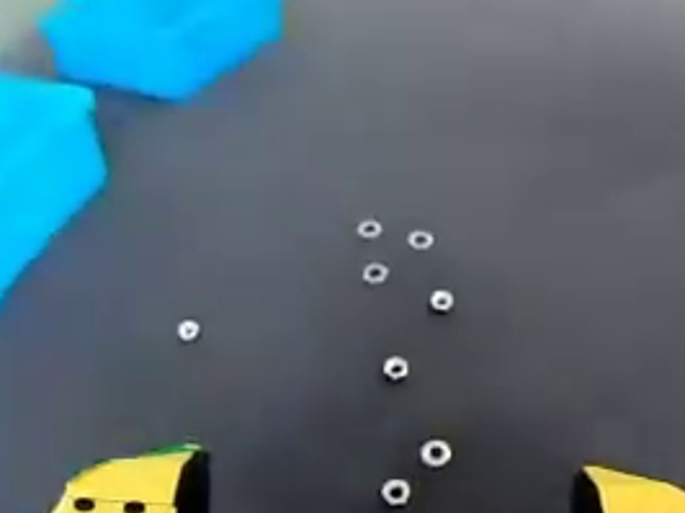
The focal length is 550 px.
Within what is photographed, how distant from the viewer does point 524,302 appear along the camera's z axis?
207mm

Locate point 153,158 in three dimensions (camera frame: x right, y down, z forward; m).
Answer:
(-0.109, -0.054, 0.297)

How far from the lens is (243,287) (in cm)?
22.9

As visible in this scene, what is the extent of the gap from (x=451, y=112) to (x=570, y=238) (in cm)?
11.2

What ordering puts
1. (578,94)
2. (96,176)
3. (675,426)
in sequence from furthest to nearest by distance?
(578,94)
(96,176)
(675,426)

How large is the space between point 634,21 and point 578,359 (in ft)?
1.117

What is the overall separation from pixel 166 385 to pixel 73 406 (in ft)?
0.137

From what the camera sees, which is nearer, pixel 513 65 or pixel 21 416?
pixel 21 416

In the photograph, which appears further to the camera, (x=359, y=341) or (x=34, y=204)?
(x=34, y=204)

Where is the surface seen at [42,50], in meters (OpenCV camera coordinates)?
(-0.294, -0.192, 0.445)

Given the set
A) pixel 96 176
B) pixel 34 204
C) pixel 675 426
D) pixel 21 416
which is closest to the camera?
pixel 675 426

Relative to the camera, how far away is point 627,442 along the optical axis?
161 mm

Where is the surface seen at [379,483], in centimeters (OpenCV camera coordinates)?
(1.1, 7.3, 16.6)

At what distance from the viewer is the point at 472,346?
0.197 metres

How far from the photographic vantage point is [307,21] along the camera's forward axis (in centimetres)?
40.8

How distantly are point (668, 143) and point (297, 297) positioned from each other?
0.222m

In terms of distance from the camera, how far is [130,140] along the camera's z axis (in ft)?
1.029

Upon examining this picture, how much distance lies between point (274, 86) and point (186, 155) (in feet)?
0.263

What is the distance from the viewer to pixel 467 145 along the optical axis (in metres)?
0.279

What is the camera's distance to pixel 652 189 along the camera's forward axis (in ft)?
0.798

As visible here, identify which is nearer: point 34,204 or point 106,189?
point 34,204

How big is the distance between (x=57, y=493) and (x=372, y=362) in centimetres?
13.0

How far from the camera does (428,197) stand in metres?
0.254
